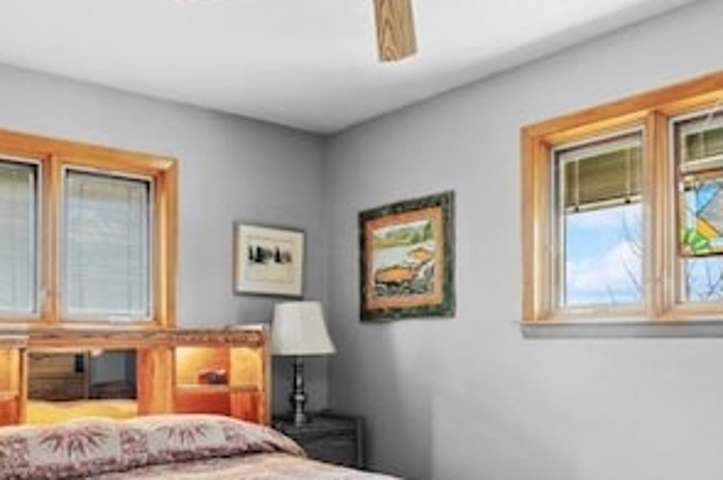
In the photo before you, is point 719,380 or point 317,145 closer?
point 719,380

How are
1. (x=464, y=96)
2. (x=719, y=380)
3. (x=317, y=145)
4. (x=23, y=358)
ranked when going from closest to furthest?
(x=719, y=380) < (x=23, y=358) < (x=464, y=96) < (x=317, y=145)

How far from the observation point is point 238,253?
15.5 feet

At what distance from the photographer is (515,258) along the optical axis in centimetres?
393

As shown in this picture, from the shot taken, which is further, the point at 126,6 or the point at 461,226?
the point at 461,226

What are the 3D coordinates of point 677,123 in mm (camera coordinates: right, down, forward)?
(1425, -508, 3452)

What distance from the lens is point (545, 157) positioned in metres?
3.94

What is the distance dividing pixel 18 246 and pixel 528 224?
2.71m

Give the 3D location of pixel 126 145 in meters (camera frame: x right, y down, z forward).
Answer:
(-1.34, -0.52, 4.35)

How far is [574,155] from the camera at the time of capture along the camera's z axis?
3.88m

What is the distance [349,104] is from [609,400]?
2354 mm

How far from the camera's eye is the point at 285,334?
4.50m

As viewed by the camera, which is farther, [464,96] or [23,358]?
[464,96]

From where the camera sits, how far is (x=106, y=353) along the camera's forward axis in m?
4.10

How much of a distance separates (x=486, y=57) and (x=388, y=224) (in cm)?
124

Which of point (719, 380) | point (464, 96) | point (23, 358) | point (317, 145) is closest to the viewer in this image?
point (719, 380)

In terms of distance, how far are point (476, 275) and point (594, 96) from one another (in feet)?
3.59

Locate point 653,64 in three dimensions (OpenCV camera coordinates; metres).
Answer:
(1.30, -0.76, 3.44)

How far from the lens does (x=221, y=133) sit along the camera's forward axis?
4.77 m

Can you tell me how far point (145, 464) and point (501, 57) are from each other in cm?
263

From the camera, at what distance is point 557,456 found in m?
3.58

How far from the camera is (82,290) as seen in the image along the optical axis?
4.21 meters

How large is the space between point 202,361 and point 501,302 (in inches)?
72.0
